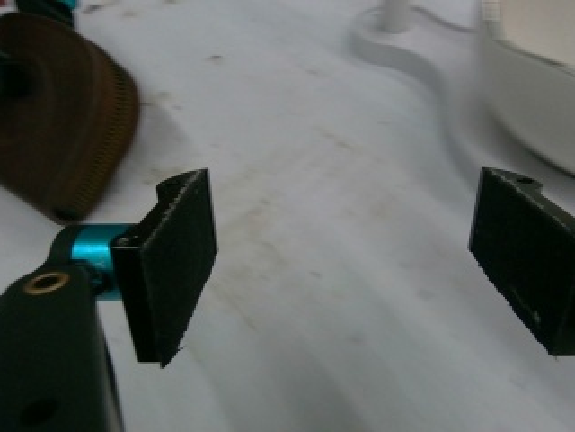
Straight-line distance, the point at (477, 337) to the pouch near (40, 108): 0.22 m.
The depth of the point at (424, 306) is 0.15 m.
For the point at (477, 337) versus the point at (17, 98), the deeper object is the point at (17, 98).
The point at (487, 33) lies at roughly 0.14 m from the camera.
The point at (157, 29) sits 0.32 m from the camera.
The straight-line distance between the point at (157, 29) and the point at (322, 207) is 0.24 m.
Of the point at (261, 407) and the point at (322, 207), the one nearer the lens is the point at (261, 407).
